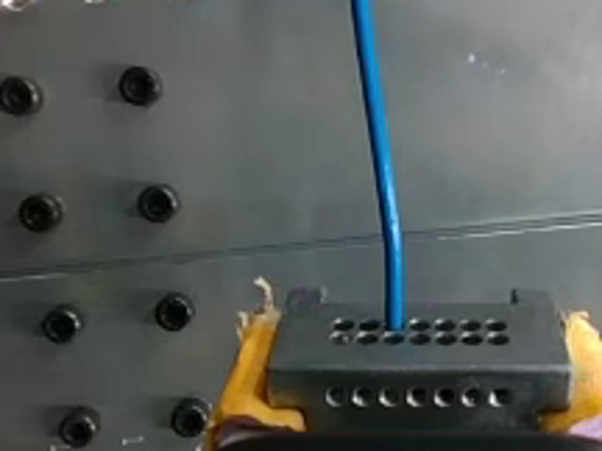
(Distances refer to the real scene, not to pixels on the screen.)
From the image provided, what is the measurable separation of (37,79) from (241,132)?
0.173ft

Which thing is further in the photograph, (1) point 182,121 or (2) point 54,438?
(2) point 54,438

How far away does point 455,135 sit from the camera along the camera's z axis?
0.714 feet

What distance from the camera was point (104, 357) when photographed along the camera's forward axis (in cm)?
23.8

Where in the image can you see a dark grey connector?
[413,354]

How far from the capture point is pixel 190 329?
0.770ft

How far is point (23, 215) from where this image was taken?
229mm

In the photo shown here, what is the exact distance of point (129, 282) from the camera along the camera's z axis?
234 millimetres

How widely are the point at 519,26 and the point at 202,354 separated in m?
0.123

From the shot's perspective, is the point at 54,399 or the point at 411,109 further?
the point at 54,399

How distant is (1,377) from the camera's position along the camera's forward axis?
0.795 ft

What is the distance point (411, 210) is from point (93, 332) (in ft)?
0.304

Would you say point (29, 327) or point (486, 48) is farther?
point (29, 327)

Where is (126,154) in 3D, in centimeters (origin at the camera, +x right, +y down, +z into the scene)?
(-4.5, -1.9, 22.7)

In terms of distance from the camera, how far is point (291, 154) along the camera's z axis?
0.223 m

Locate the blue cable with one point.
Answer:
(374, 112)

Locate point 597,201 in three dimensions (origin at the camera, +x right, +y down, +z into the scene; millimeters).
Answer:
(79, -6, 218)

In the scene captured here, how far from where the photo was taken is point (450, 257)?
224 mm

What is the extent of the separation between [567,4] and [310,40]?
6.6 cm
